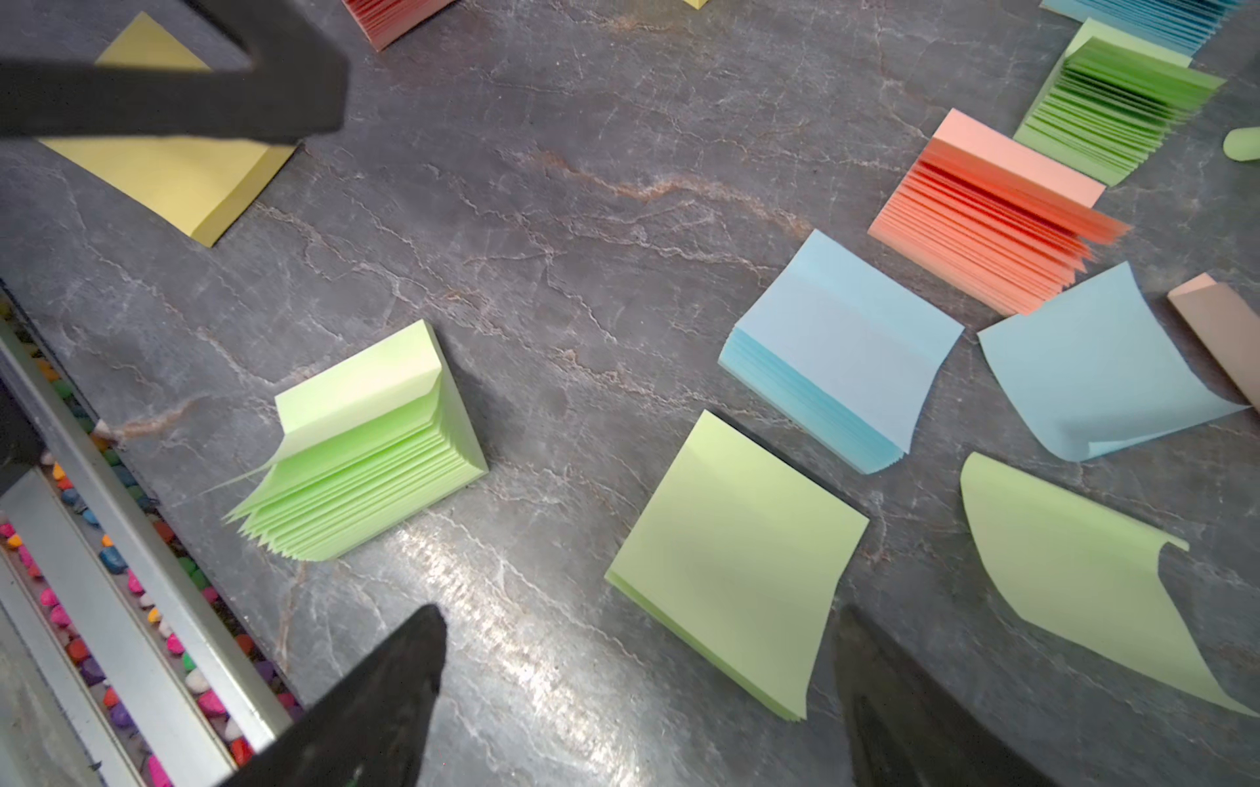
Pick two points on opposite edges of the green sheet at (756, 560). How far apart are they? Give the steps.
Physical size ≈ 7.6 cm
Edges: (696, 649), (810, 481)
Size in the image = √((810 - 696)² + (649 - 481)²) = 203 px
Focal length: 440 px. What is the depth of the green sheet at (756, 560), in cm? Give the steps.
Depth = focal length × physical size / size in the image = 440 × 7.6 / 203 = 16.5 cm
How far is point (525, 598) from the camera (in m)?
0.187
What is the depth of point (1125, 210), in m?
0.217
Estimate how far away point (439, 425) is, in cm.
17.5
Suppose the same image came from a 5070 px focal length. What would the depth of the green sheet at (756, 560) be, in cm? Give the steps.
Depth = focal length × physical size / size in the image = 5070 × 7.6 / 203 = 189.8 cm
